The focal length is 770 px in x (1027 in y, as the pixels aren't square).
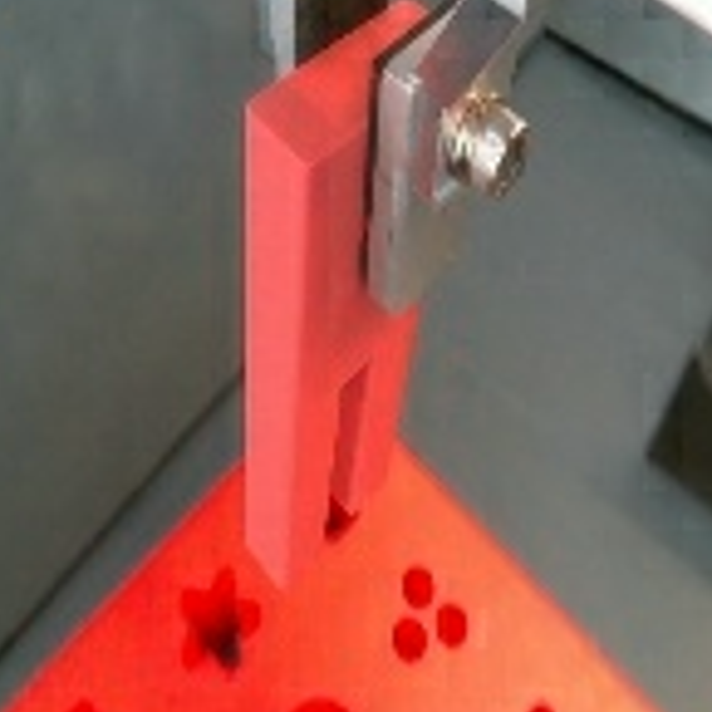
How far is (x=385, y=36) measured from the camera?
5.21 inches

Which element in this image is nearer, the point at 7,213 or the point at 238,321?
the point at 7,213

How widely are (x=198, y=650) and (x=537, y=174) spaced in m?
0.36

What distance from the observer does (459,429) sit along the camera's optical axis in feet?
1.52

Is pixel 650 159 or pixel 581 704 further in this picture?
pixel 650 159

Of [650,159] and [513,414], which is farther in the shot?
[650,159]

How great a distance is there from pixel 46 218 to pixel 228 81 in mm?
129

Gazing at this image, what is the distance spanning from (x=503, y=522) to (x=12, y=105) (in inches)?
12.35

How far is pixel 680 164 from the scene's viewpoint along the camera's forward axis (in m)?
0.58

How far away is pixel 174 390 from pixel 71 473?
69 millimetres

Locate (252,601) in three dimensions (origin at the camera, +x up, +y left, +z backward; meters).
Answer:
(-0.086, 0.048, -0.356)

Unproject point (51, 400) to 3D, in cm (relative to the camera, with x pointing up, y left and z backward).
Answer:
(-1.8, 16.3, -40.3)

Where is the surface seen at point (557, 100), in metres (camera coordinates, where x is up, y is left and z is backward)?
(0.148, -0.155, -0.607)

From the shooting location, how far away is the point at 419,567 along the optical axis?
0.37 m

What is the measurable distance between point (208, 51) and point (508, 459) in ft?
0.83

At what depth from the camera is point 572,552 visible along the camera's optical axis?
428 mm

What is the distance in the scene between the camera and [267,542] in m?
0.18

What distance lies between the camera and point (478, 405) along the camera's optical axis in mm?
473

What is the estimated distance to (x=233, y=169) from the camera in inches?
18.47

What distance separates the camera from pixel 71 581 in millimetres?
410

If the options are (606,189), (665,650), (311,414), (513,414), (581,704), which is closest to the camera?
(311,414)

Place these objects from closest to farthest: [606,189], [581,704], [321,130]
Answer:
[321,130] → [581,704] → [606,189]

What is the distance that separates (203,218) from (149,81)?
2.60 inches
